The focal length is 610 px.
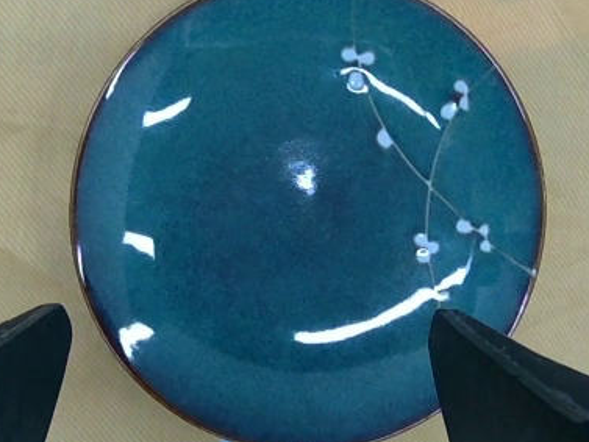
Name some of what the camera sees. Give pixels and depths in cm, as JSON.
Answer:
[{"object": "glossy blue plate", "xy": [303, 203], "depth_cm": 28.9}]

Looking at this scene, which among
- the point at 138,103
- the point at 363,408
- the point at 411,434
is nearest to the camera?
the point at 138,103

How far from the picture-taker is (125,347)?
259mm

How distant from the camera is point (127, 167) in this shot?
26.3 centimetres

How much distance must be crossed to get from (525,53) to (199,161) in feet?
0.563

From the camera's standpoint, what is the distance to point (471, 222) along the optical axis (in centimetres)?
29.5

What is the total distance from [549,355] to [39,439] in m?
0.269

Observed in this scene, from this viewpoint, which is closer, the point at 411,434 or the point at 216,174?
the point at 216,174

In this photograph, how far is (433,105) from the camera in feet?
0.949

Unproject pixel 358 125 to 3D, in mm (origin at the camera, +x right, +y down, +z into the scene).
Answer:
(30, -44, 291)

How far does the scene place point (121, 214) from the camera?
26.3 centimetres

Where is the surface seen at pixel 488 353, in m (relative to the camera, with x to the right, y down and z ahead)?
(0.035, 0.024, 0.111)

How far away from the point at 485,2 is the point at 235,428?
0.777ft

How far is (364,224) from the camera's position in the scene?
0.294 metres

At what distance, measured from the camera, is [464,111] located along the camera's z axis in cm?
28.8

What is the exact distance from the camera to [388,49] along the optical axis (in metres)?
0.282

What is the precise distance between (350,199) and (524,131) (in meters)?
0.084

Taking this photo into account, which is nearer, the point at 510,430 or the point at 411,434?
the point at 510,430
